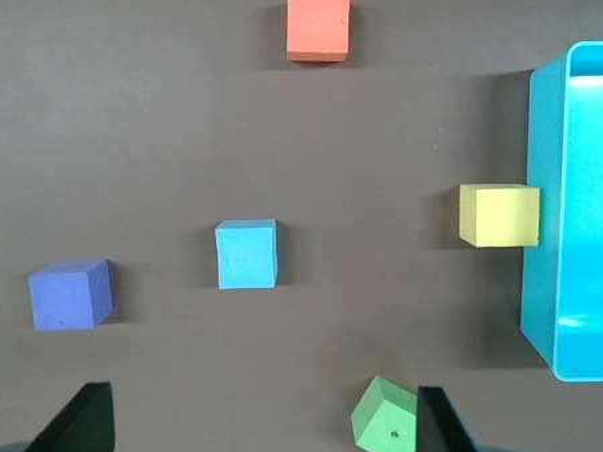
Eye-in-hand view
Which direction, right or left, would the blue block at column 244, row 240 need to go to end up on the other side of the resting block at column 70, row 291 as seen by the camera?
left
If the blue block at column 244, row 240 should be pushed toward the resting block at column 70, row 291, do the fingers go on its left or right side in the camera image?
right
